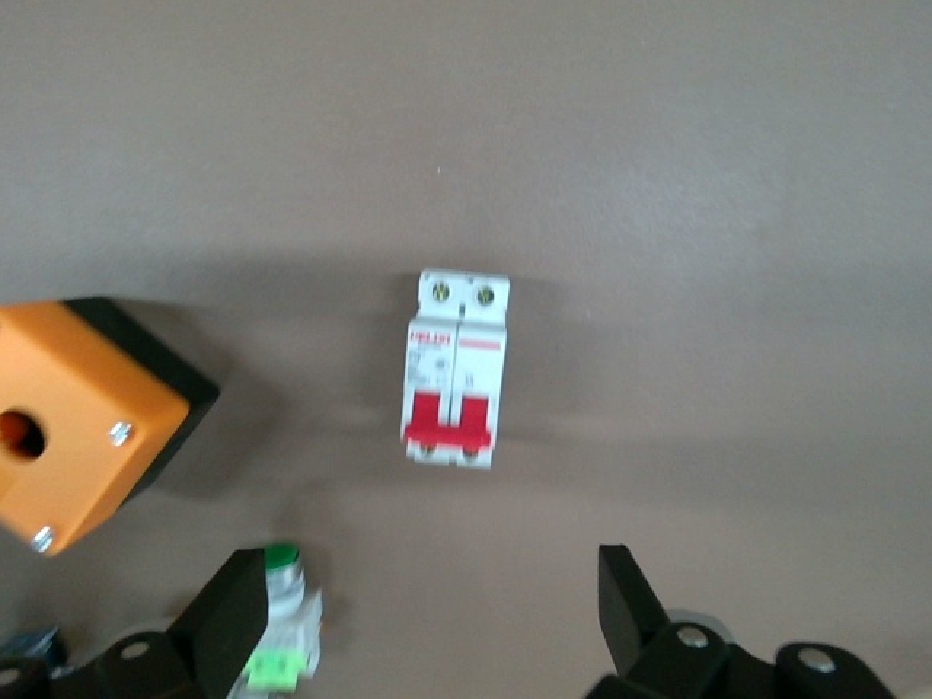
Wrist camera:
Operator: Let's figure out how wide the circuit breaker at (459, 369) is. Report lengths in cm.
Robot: My estimate is 3.7 centimeters.
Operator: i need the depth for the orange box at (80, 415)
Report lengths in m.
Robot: Depth: 0.213 meters.
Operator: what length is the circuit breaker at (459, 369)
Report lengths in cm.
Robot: My estimate is 7.5 centimeters.
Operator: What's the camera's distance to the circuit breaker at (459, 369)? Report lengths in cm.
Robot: Estimated at 20.5 centimeters.
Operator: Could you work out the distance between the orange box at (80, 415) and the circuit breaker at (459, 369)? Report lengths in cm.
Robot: It comes to 14.6 centimeters.
